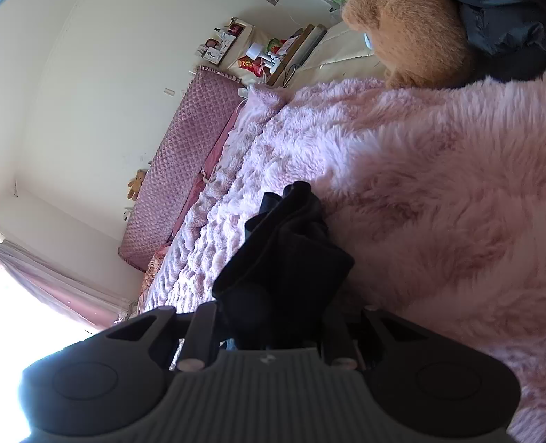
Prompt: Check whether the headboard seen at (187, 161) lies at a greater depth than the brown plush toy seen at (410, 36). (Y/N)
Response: Y

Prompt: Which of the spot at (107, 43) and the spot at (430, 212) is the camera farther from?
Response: The spot at (107, 43).

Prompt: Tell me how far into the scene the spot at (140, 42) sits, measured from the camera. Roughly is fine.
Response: Maybe 1.7 m.

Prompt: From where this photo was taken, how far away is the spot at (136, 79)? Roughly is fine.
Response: The spot at (136, 79) sits about 1.9 m away.

